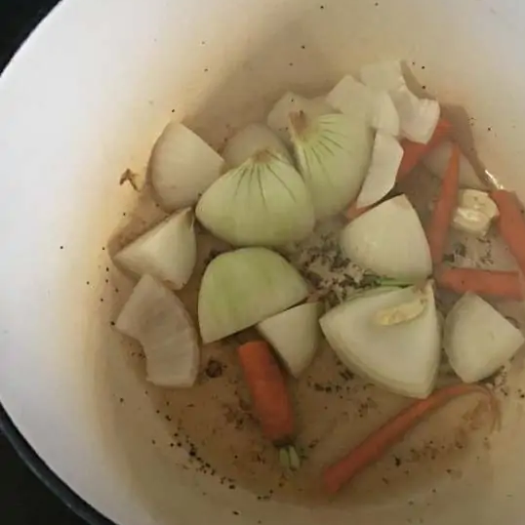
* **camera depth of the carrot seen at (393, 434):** 0.693 m
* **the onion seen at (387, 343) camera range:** 0.678 m
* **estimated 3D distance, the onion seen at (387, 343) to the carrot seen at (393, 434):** 0.050 m
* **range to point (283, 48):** 0.733 m
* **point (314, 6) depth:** 0.712 m
